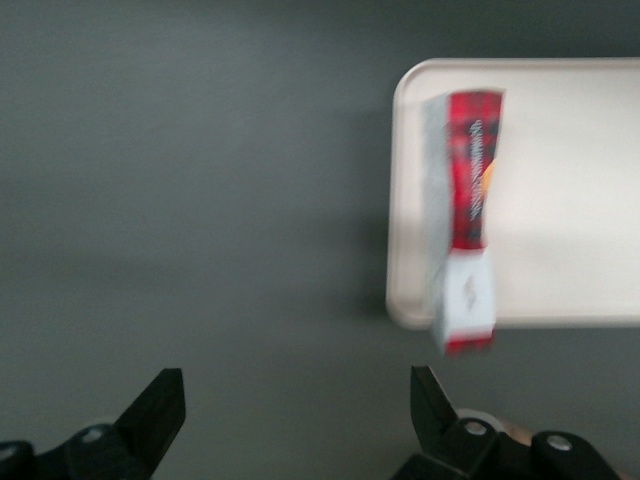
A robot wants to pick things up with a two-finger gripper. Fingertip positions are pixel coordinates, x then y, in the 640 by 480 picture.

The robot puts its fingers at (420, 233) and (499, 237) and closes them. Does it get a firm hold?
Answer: Yes

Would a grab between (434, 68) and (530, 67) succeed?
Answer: No

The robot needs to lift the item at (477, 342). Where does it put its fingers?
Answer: [[416, 213], [500, 213]]

